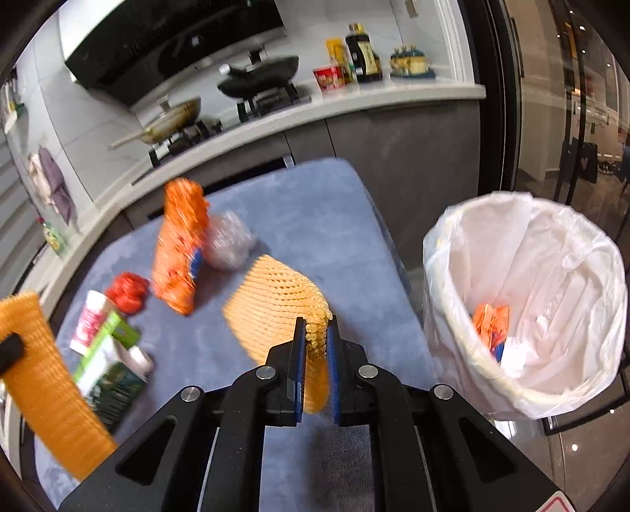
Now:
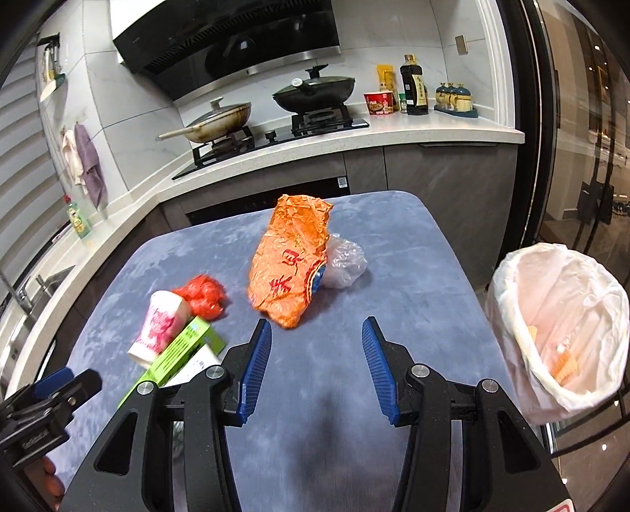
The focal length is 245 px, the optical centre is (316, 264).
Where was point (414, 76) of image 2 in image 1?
[361, 44]
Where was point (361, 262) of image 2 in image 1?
[243, 240]
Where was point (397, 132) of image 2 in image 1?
[339, 103]
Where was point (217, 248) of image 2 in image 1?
[153, 245]
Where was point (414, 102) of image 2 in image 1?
[363, 72]
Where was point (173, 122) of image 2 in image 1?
[131, 128]
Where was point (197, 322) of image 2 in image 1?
[113, 316]
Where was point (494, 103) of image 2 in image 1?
[449, 60]
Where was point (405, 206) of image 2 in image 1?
[329, 174]
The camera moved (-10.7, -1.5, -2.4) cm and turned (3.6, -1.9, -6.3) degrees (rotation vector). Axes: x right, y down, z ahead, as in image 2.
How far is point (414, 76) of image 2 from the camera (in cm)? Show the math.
Same point in image 1: (361, 44)
Lens distortion: too large to triangulate
Depth by eye ~ 67.0 cm
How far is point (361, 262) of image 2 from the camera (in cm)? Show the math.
Same point in image 1: (243, 240)
Lens distortion: small
With the camera's turn undone = (243, 240) rotated by (-3.6, 1.9, 6.3) degrees = (254, 248)
Disparity in x = 254 - 361 = -107 px
Pixels from centre = 254 - 316 = -62 px
Depth = (focal length * move right - pixels from centre * move ahead) / disparity = (245 * (-10.7) - (-62) * (-2.4)) / (-107) = (-2621.5 - 148.8) / (-107) = -2770.3 / (-107) = 25.9 cm
